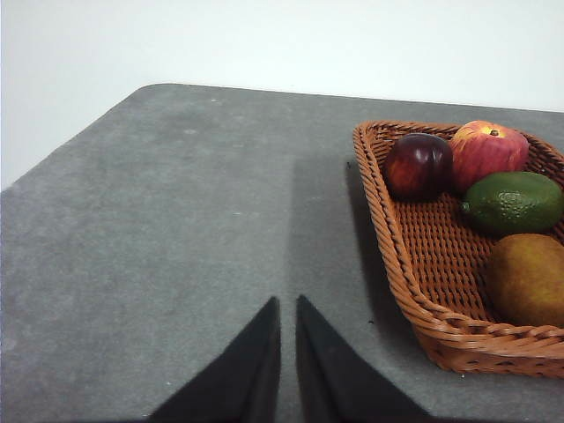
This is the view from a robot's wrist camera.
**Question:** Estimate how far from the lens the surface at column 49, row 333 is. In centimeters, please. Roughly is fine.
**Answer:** about 25 centimeters

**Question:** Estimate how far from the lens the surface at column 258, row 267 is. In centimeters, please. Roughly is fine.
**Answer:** about 31 centimeters

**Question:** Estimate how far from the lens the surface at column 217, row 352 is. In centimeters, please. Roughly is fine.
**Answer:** about 24 centimeters

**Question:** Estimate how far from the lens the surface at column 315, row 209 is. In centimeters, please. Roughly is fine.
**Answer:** about 39 centimeters

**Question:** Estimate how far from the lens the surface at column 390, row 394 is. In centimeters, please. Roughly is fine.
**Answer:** about 7 centimeters

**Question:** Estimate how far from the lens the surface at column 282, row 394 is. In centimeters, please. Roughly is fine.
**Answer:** about 22 centimeters

